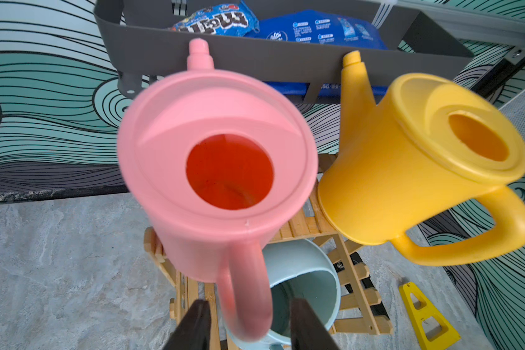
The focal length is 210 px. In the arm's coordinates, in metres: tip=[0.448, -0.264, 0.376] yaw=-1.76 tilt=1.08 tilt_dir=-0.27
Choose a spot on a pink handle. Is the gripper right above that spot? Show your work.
Pink handle: pixel (246, 285)
Where the gripper would land: (250, 308)
Error right in the image ≈ -0.004 m
Error up in the image ≈ 0.006 m
Image right, in the arm's axes = (cos(yaw), sin(yaw)) = (cos(-1.76), sin(-1.76)) = (-0.188, -0.982)
Image up, in the arm's axes = (-sin(yaw), cos(yaw)) = (0.982, -0.188)
Move = error right * image right + error up * image up = -0.004 * (-0.188, -0.982) + 0.006 * (0.982, -0.188) = (0.007, 0.003) m
Target = tip + move = (0.448, -0.264) + (0.007, 0.003) = (0.455, -0.261) m
Distance to move = sqrt(0.007^2 + 0.003^2) = 0.008 m
Lined up (within 0.02 m)? 0.008 < 0.02, so yes
